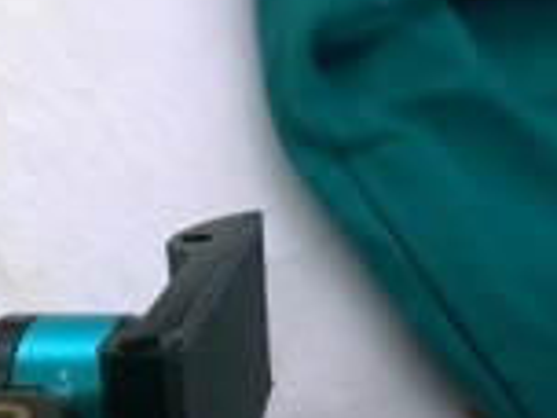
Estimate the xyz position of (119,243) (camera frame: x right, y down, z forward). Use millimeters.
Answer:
(-25, 6, 133)

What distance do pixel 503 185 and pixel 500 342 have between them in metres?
0.028

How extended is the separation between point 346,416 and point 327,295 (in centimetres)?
2.0

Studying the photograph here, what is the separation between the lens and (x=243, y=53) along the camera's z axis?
6.08 inches

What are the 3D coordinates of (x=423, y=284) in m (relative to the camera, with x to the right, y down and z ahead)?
(0.021, 0.011, 0.115)

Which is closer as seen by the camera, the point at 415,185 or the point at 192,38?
the point at 415,185

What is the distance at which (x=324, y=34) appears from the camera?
13.9 cm

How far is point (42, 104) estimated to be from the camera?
0.152 meters

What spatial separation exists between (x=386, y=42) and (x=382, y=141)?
2.3cm

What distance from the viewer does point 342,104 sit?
0.436 feet

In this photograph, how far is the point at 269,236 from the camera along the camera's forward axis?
0.130m

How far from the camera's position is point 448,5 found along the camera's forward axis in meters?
0.144

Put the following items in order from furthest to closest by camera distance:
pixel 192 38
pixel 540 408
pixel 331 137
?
1. pixel 192 38
2. pixel 331 137
3. pixel 540 408

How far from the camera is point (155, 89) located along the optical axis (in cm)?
15.1

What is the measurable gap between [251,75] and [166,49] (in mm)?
18

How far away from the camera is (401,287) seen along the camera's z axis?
0.116 m

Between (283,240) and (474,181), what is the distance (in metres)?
0.032

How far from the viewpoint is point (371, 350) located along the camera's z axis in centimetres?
11.6

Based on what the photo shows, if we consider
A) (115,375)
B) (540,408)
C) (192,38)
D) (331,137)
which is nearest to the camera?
(115,375)

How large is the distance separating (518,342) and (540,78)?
0.050 m

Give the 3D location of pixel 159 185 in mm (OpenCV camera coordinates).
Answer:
(-19, -4, 139)

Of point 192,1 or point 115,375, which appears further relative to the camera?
point 192,1

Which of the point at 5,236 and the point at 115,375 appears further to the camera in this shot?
the point at 5,236
